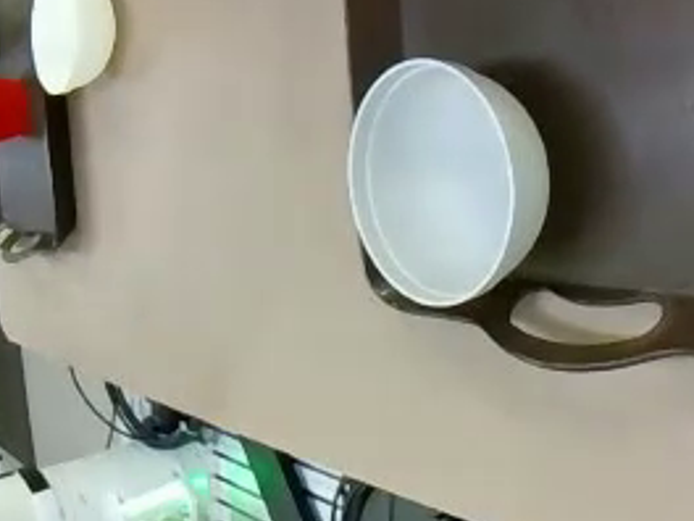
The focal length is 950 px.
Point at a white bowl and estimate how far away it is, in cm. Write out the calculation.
Position in the image: (445, 151)
Edge pixels: (448, 64), (448, 306)
Apparent span = 306 − 64 = 242 px
Physical span ≈ 11.3 cm
Distance = focal length × physical span ÷ apparent span = 950 × 11.3 ÷ 242 = 44.4 cm
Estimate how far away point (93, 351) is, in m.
0.944
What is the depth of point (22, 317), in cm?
111.7
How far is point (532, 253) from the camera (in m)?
0.459
